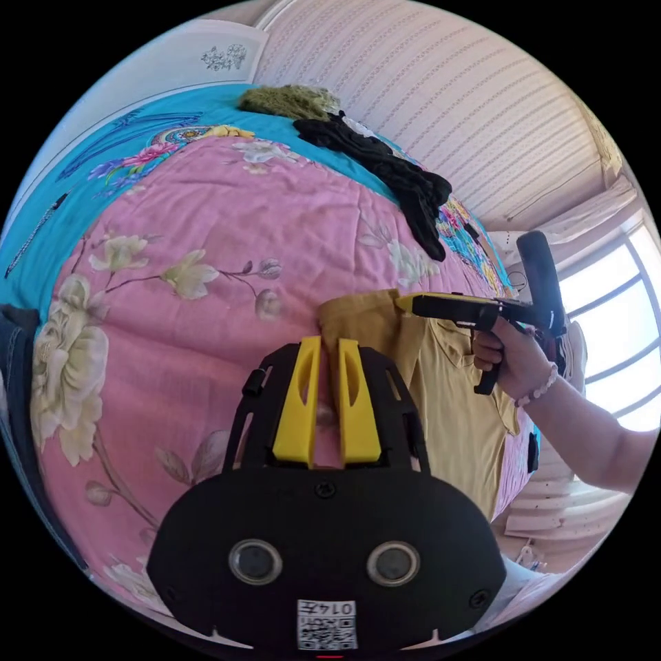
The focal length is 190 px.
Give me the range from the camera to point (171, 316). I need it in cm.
Approximately 12 cm.

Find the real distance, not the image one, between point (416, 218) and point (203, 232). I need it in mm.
Somewhere around 432 mm.

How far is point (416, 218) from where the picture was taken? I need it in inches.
Somewhere near 15 in.

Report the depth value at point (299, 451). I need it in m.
It's about 0.06 m away.

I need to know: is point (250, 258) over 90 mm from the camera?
Yes

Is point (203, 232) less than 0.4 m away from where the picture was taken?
Yes

